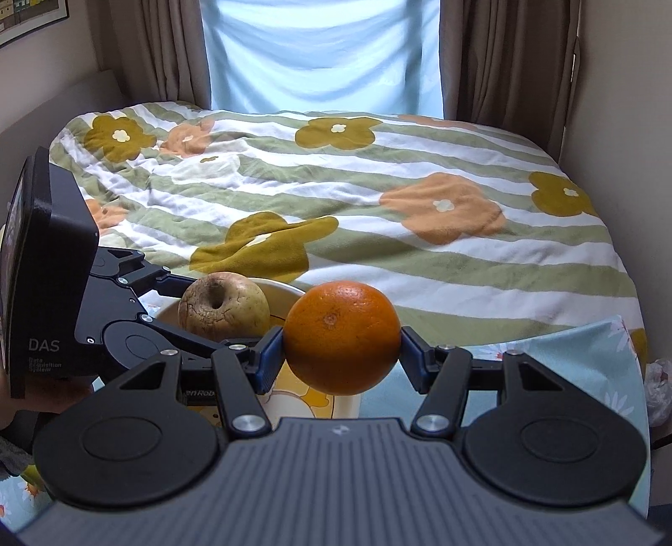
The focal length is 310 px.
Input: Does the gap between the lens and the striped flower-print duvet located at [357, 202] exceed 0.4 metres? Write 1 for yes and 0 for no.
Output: 1
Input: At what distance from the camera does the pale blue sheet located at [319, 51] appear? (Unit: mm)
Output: 1171 millimetres from the camera.
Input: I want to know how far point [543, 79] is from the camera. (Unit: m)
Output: I'd say 0.898 metres.
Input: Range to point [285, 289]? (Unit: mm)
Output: 260 millimetres from the camera.
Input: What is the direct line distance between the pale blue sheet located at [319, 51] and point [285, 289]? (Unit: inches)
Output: That's roughly 51.9 inches.
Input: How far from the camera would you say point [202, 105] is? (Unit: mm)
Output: Somewhere near 1361 millimetres.
